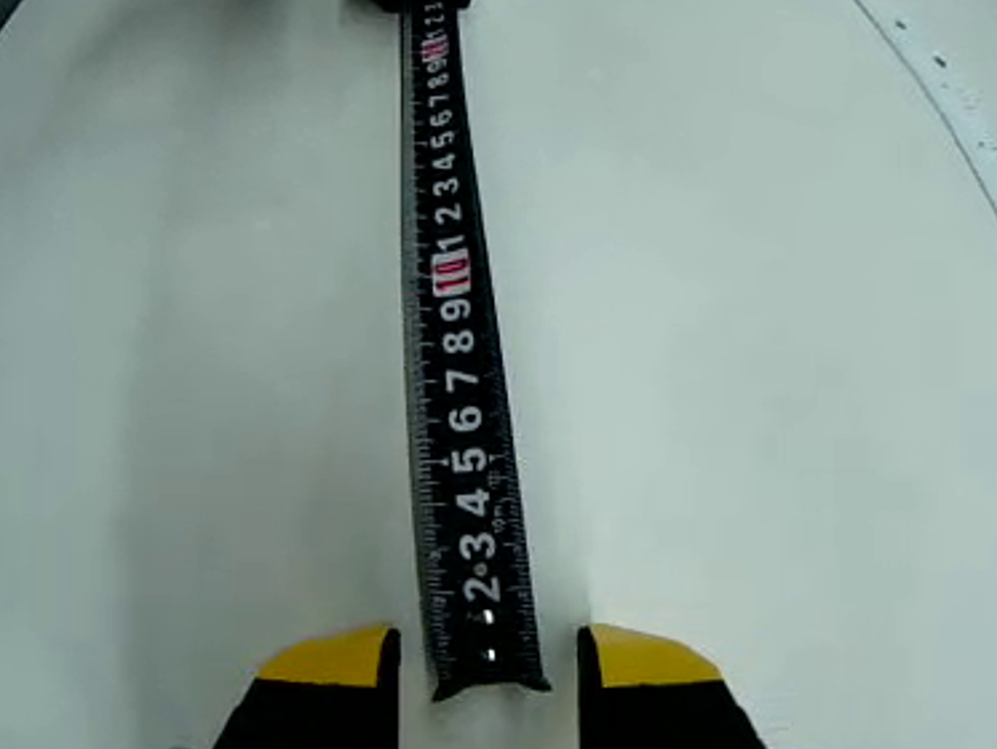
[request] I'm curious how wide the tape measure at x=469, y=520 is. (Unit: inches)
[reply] about 1.0 inches
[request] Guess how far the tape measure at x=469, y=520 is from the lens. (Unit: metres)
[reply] about 0.125 metres
